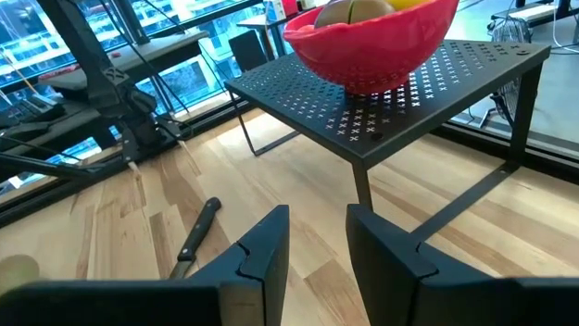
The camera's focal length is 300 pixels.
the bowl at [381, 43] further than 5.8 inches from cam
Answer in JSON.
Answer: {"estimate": true}
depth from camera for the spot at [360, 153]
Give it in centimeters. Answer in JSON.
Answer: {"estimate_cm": 20.5}
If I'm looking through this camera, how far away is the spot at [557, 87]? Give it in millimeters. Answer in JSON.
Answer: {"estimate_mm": 1921}
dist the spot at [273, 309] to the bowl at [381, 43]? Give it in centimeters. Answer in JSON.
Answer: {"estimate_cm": 20.1}
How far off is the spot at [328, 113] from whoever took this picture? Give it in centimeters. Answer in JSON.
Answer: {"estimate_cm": 27.0}
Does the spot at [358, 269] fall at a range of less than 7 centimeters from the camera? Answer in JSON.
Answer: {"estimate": false}
